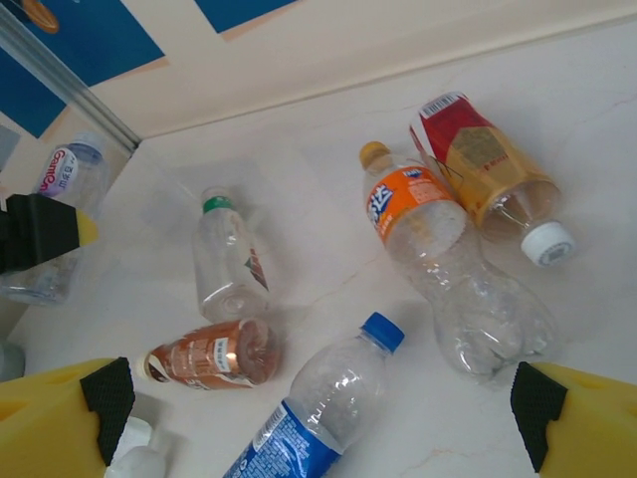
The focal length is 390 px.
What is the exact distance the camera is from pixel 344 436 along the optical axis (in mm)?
267

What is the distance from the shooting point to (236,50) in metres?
0.606

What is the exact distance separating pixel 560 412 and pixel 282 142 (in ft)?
1.754

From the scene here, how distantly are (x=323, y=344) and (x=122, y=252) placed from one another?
41.2 cm

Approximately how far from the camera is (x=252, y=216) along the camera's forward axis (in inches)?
19.93

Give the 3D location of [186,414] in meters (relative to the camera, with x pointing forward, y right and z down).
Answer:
(0.377, -0.126, 0.170)

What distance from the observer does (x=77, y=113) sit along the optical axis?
80.6cm

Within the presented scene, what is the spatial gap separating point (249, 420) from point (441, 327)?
194 millimetres

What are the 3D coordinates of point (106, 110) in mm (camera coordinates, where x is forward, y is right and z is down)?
(827, -447, -275)

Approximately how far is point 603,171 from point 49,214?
46.1cm

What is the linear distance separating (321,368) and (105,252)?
496 mm

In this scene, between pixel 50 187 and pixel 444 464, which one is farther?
pixel 50 187

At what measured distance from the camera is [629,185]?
0.991 feet

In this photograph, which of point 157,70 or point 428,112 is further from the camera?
point 157,70

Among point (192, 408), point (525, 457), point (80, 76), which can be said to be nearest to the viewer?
point (525, 457)

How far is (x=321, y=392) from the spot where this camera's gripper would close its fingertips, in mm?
208

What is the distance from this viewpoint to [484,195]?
291 mm

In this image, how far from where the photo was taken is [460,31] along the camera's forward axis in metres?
0.484

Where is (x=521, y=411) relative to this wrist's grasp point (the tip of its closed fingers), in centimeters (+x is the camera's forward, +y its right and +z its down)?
(-0.2, 4.7, 0.7)

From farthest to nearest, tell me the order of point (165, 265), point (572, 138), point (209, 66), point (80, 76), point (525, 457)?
point (80, 76) > point (209, 66) > point (165, 265) > point (572, 138) > point (525, 457)

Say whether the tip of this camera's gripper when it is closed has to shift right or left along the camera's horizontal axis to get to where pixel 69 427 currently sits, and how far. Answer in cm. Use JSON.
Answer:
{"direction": "left", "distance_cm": 4.8}

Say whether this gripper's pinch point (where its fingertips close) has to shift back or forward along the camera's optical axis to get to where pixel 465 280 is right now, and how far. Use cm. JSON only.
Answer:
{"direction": "forward", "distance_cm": 16.5}

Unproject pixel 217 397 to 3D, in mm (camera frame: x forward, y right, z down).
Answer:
(371, -94, 151)

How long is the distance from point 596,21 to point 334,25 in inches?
11.96

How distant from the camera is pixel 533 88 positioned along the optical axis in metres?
0.404

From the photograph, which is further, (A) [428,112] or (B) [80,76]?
(B) [80,76]

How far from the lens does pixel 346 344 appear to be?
0.303m
